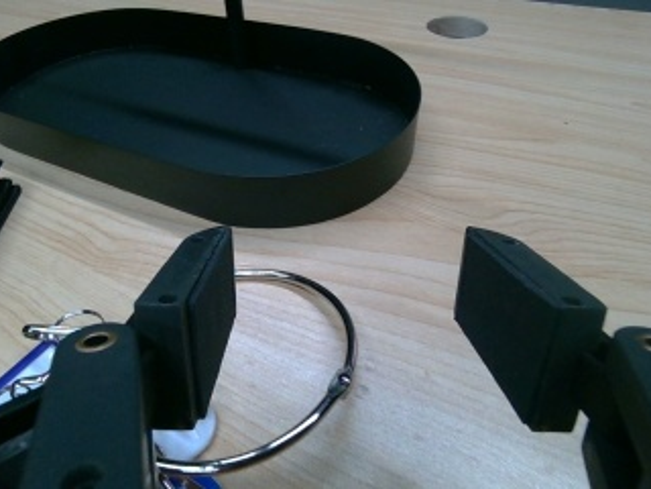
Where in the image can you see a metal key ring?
(350,341)

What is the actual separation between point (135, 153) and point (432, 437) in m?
0.169

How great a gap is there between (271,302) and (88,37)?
11.65 inches

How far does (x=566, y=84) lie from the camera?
0.297 meters

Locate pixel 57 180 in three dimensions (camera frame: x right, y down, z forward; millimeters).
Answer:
(-146, -35, 235)

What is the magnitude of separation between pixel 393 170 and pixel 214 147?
0.348ft

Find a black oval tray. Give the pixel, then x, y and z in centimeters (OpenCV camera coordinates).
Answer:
(216, 192), at (-4.8, -2.3, 19.4)

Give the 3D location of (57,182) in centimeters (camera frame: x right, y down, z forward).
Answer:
(-14.5, -3.4, 23.4)

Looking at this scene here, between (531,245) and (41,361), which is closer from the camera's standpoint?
(41,361)

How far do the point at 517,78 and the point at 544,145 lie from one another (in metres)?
0.082

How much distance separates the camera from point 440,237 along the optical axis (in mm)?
200

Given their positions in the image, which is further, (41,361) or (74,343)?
(41,361)

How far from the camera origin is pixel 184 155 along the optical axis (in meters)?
0.249

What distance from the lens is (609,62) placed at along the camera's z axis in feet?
1.048

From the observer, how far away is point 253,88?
11.80 inches

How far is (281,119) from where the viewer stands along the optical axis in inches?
10.70

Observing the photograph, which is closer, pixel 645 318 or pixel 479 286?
pixel 479 286

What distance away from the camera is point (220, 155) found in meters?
0.247

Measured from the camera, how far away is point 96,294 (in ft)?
0.591
